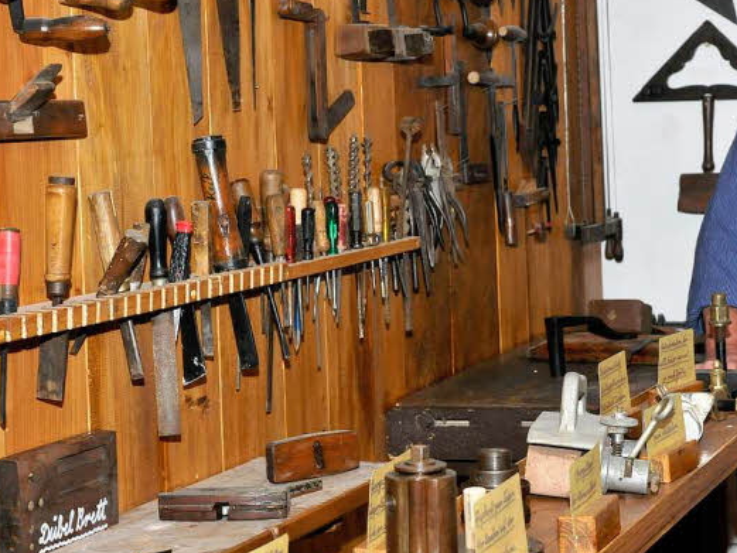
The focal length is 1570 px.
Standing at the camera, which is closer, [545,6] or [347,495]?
[347,495]

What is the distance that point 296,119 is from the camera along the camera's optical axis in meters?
3.58

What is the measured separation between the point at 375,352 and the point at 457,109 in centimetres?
84

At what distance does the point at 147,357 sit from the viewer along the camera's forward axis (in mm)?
3078

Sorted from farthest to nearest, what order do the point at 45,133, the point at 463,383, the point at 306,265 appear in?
1. the point at 463,383
2. the point at 306,265
3. the point at 45,133

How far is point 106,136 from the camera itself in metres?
2.90

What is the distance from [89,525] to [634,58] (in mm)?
3581

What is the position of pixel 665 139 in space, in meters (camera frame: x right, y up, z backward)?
(1.11, 0.51, -5.78)

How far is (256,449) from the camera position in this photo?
3.45 metres

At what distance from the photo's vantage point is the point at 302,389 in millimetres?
3649

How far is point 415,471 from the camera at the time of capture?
1.87m

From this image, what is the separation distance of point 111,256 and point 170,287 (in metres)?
0.13

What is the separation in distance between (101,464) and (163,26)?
2.82ft

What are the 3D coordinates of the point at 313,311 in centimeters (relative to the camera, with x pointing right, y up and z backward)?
(-13, -8, -366)

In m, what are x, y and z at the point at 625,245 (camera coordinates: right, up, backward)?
(0.98, 0.12, -5.91)

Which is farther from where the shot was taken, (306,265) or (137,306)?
(306,265)

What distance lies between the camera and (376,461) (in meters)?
3.95

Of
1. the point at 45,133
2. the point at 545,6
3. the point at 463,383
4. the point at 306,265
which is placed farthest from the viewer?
the point at 545,6

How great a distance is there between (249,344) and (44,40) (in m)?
0.86

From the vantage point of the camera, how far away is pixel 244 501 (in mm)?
2894

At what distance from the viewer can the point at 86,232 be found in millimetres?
2838

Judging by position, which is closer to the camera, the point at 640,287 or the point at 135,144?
the point at 135,144

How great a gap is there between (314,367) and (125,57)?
3.37 feet
